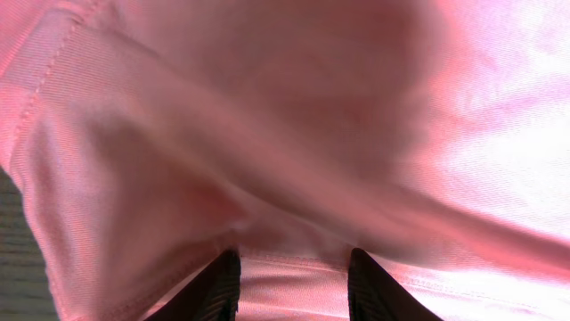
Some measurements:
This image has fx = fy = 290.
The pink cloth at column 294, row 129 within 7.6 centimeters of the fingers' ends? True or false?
True
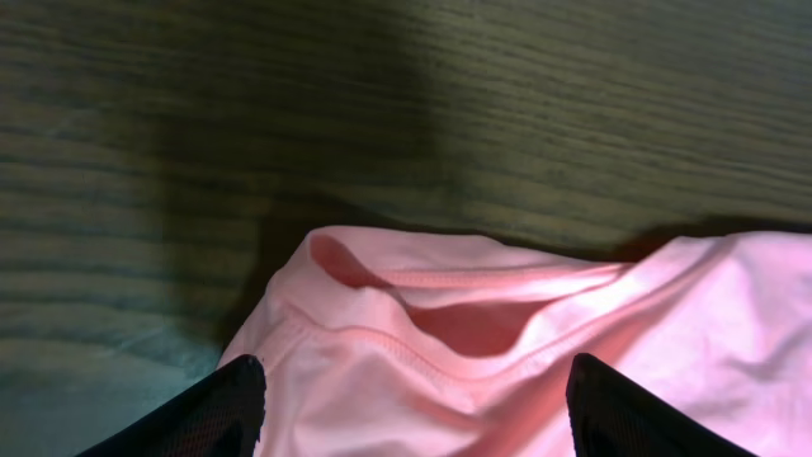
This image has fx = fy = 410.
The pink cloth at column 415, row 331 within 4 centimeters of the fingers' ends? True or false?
False
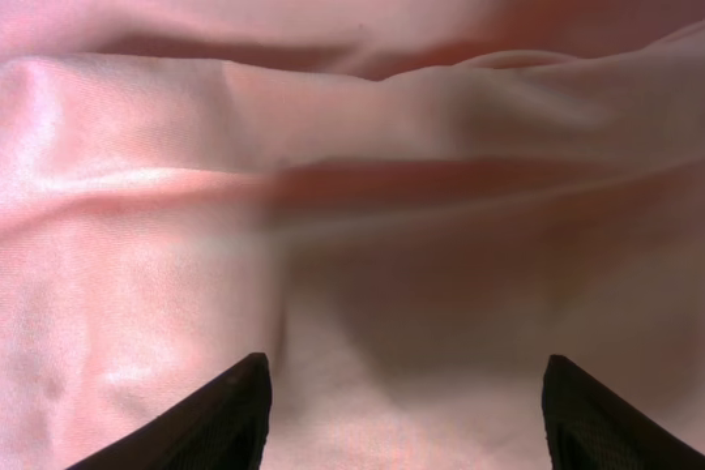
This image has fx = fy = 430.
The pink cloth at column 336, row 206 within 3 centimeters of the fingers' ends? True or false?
False
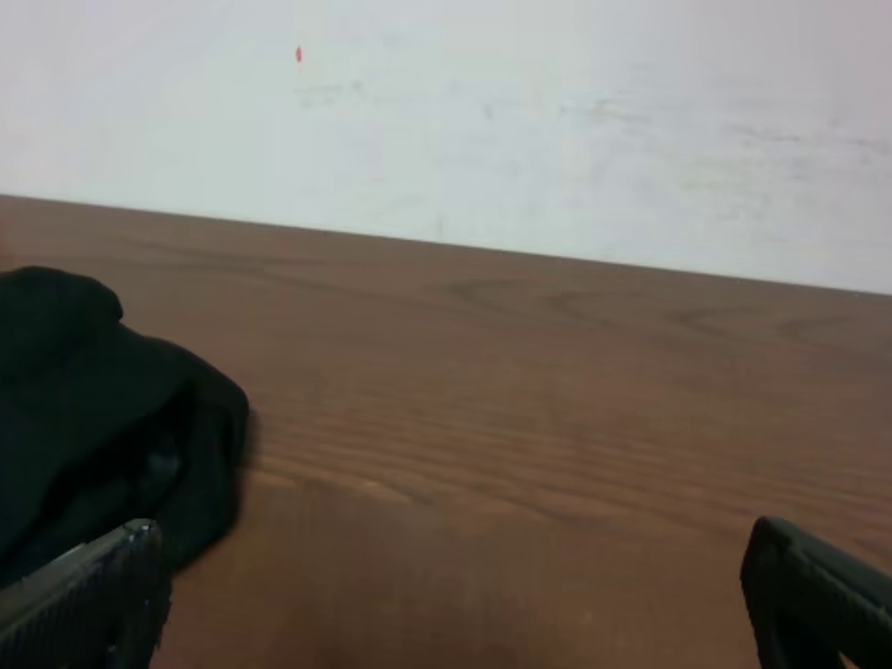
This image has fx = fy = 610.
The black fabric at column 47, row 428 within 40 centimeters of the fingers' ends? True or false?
True
